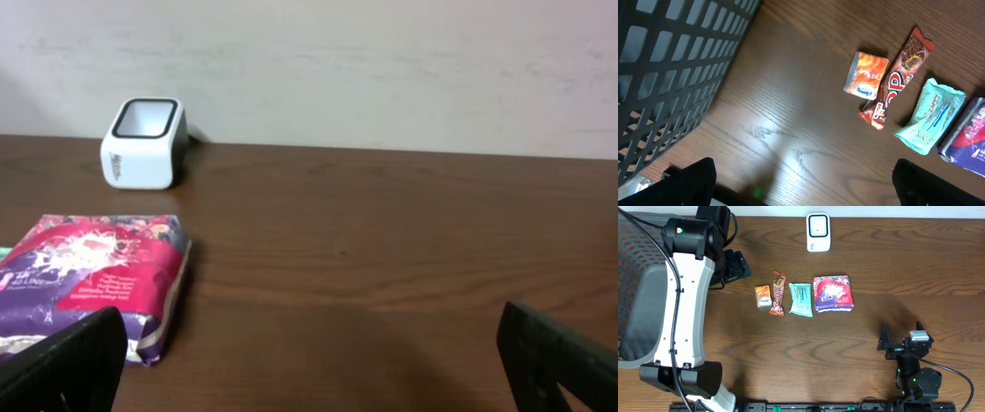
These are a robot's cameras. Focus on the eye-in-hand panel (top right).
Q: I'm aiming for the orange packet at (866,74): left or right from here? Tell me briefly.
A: Right for the orange packet at (866,74).
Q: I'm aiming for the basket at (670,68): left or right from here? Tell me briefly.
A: Left for the basket at (670,68).
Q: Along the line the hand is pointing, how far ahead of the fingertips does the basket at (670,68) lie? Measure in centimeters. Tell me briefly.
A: 9.9 cm in the pointing direction.
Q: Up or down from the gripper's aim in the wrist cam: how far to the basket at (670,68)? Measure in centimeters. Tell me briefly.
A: Target offset 2.5 cm up.
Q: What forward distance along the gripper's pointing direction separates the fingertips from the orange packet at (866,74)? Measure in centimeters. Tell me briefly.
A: Roughly 23.0 cm ahead of the tips.
